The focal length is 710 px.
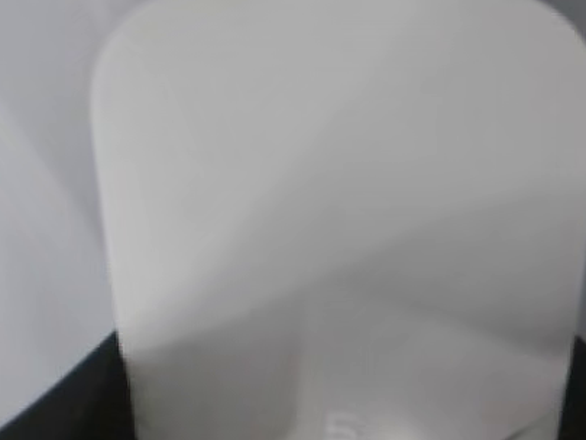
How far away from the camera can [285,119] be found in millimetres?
86

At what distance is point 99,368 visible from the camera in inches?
3.94

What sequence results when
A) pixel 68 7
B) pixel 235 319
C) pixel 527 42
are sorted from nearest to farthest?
1. pixel 527 42
2. pixel 235 319
3. pixel 68 7

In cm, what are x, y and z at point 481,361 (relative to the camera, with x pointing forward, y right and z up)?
(9.5, 2.5, -1.9)

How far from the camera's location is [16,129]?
135 millimetres

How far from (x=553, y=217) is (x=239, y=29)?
0.044 m

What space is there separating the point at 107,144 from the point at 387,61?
0.036m

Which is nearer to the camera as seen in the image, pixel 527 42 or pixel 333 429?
pixel 527 42

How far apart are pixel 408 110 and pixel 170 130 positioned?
0.029m

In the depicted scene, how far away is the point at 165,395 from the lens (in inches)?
4.09

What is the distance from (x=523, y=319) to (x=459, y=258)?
0.040ft

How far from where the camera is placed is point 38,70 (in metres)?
0.129

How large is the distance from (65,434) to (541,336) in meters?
0.060

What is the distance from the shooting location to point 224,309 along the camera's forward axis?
9.7 cm

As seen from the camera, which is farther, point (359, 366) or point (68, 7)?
point (68, 7)

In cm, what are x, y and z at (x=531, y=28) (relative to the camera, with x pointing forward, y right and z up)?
(7.7, 2.6, 2.1)

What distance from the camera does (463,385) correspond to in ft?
0.317

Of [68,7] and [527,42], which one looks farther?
[68,7]

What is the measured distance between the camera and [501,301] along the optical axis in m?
0.091

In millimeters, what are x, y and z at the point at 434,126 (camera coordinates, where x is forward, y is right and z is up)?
(83, 17, 11)

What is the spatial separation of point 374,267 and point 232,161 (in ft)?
0.074

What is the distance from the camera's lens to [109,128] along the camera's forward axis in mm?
90

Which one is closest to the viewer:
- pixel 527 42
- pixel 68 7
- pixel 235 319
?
pixel 527 42
